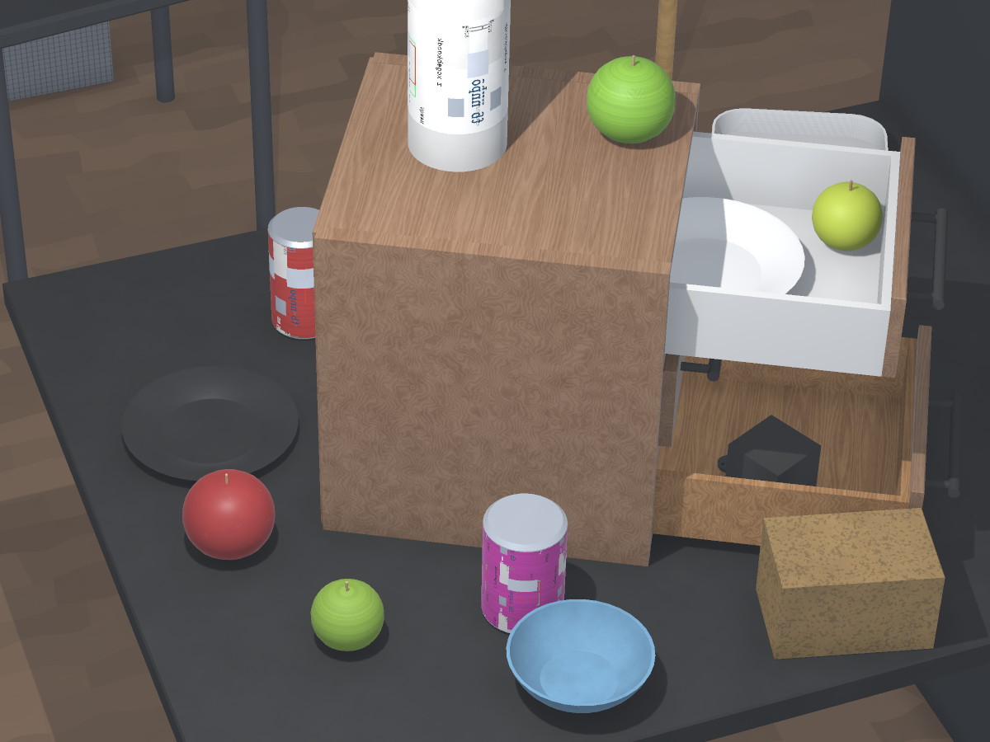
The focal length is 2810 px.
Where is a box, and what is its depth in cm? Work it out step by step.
Pixel: (849, 583)
Opposite edges: (756, 589), (943, 577)
Span in pixels = sqrt((943 - 756)^2 + (589 - 577)^2) = 187 px
Real span: about 17.3 cm
Distance from the camera = focal length * real span / span in pixels = 2810 * 17.3 / 187 = 260.0 cm
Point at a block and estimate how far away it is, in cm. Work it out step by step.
Pixel: (774, 454)
Opposite edges: (729, 443), (819, 453)
Span in pixels = sqrt((819 - 729)^2 + (453 - 443)^2) = 91 px
Real span: about 8.3 cm
Distance from the camera = focal length * real span / span in pixels = 2810 * 8.3 / 91 = 256.3 cm
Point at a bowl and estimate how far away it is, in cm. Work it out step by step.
Pixel: (580, 655)
Opposite edges: (506, 656), (654, 656)
Span in pixels = 654 - 506 = 148 px
Real span: about 12.8 cm
Distance from the camera = focal length * real span / span in pixels = 2810 * 12.8 / 148 = 243.0 cm
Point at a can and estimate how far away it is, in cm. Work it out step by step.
Pixel: (292, 272)
Opposite edges: (289, 336), (294, 207)
Span in pixels = sqrt((294 - 289)^2 + (336 - 207)^2) = 129 px
Real span: about 13.1 cm
Distance from the camera = focal length * real span / span in pixels = 2810 * 13.1 / 129 = 285.4 cm
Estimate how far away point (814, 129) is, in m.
3.093
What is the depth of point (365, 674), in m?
2.460
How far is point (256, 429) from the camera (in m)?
2.701
